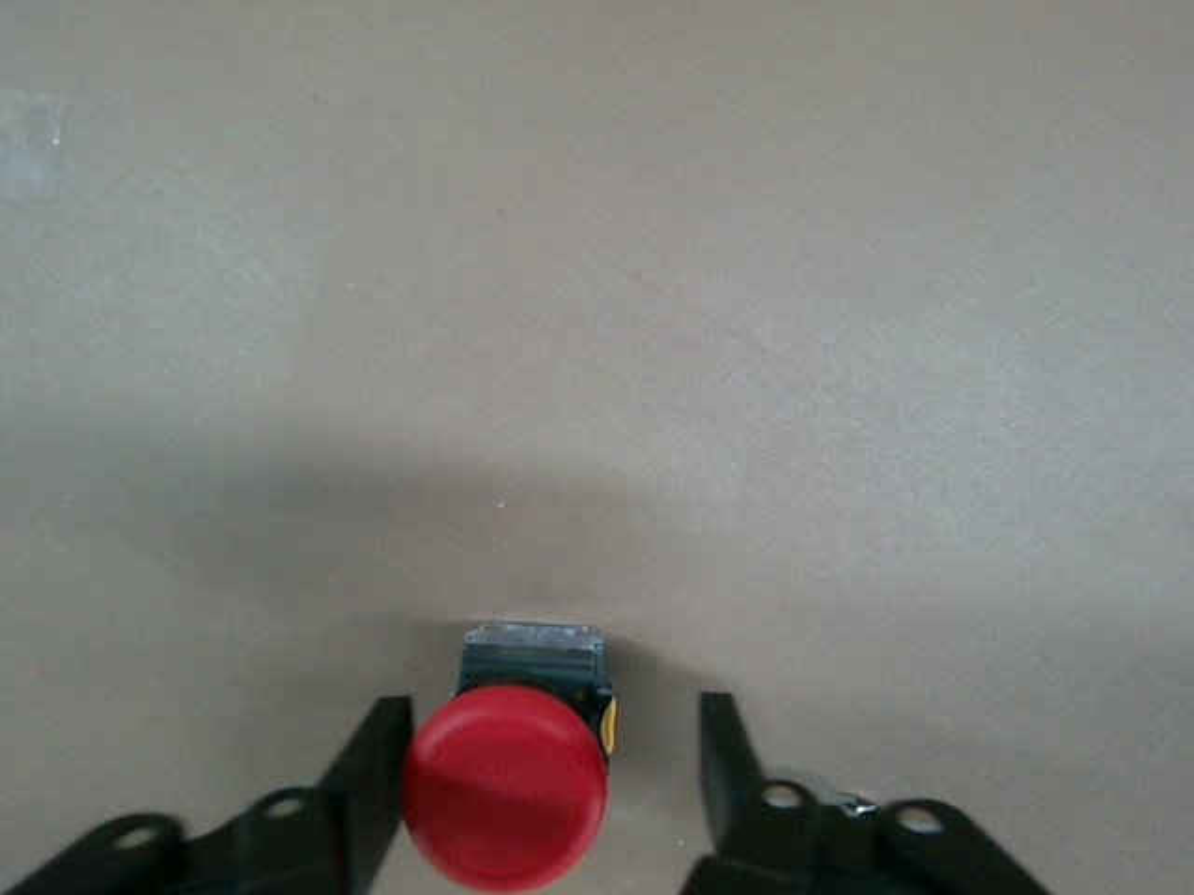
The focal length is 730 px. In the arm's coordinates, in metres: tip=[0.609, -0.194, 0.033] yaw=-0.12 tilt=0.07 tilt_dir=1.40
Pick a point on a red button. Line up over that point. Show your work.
Red button: pixel (504, 784)
Going straight down, the gripper lands at: (557, 728)
Gap right in the image ~ -0.009 m
Gap up in the image ~ -0.002 m
Image right, in the arm's axes = (cos(yaw), sin(yaw)) = (cos(-0.12), sin(-0.12)) = (0.993, -0.120)
Image up, in the arm's axes = (-sin(yaw), cos(yaw)) = (0.120, 0.993)
Move = gap right * image right + gap up * image up = -0.009 * (0.993, -0.120) + (-0.002) * (0.120, 0.993) = (-0.009, -0.001) m
Goal = tip + move = (0.609, -0.194) + (-0.009, -0.001) = (0.600, -0.195) m
Distance to move = sqrt((-0.009)**2 + (-0.001)**2) = 0.009 m
Lined up before the move (within 0.02 m)? 0.009 < 0.02, so yes
